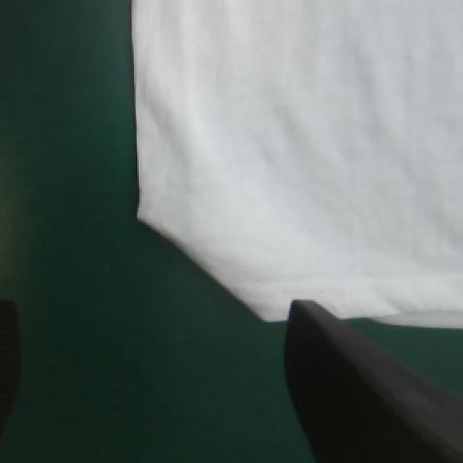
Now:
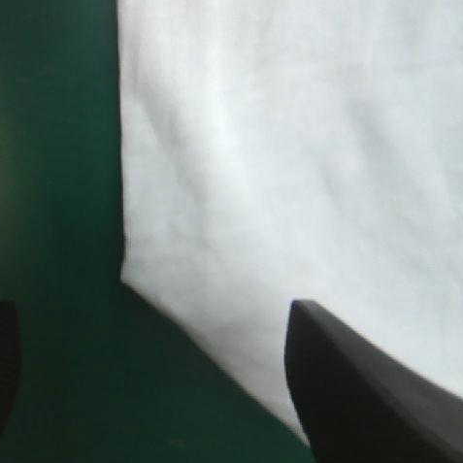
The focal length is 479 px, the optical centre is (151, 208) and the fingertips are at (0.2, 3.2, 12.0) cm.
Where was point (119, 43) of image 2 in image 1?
[135, 75]
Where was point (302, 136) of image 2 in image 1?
[247, 126]
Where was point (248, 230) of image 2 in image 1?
[217, 181]
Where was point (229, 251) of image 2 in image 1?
[205, 193]
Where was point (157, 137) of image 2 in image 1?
[158, 128]
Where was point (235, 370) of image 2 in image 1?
[212, 269]
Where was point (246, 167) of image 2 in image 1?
[214, 143]
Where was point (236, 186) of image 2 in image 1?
[208, 154]
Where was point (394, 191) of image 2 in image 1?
[308, 158]
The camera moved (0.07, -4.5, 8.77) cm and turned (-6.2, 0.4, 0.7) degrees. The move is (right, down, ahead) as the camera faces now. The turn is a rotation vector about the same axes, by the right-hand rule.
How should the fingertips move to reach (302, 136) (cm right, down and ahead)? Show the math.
In image 1: (247, 126)
Lens distortion: small
Without the rotation = (247, 126) rotated by (6.2, -0.4, -0.7) degrees = (245, 70)
Shift in y = 70 - 136 = -66 px
Pixels from centre = 70 - 208 = -138 px
Depth = (focal length × move down - pixels from centre × move ahead) / shift = (479 × (-4.5) - (-138) × 8.77) / (-66) = (-2155.5 - (-1210.26)) / (-66) = -945.24 / (-66) = 14.3 cm
Right of the camera = (x - centre x) × depth / focal length = (302 - 151) × 14.3 / 479 = 4.5 cm
Down from the camera = (y - centre y) × depth / focal length = (136 - 208) × 14.3 / 479 = -2.1 cm
From the fingertips = (right, down, depth) - fingertips = (4.5, -2.1, 14.3) - (0.2, 3.2, 12.0) = (4.3, -5.3, 2.3) cm
Between the fingers? no
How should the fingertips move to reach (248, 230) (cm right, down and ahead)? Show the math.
In image 1: (217, 181)
Lens distortion: small
Without the rotation = (217, 181) rotated by (6.2, -0.4, -0.7) degrees = (214, 128)
Shift in y = 128 - 230 = -102 px
Pixels from centre = 128 - 208 = -80 px
Depth = (focal length × move down - pixels from centre × move ahead) / shift = (479 × (-4.5) - (-80) × 8.77) / (-102) = (-2155.5 - (-701.6)) / (-102) = -1453.9 / (-102) = 14.3 cm
Right of the camera = (x - centre x) × depth / focal length = (248 - 151) × 14.3 / 479 = 2.9 cm
Down from the camera = (y - centre y) × depth / focal length = (230 - 208) × 14.3 / 479 = 0.7 cm
From the fingertips = (right, down, depth) - fingertips = (2.9, 0.7, 14.3) - (0.2, 3.2, 12.0) = (2.7, -2.5, 2.3) cm
Between the fingers? no
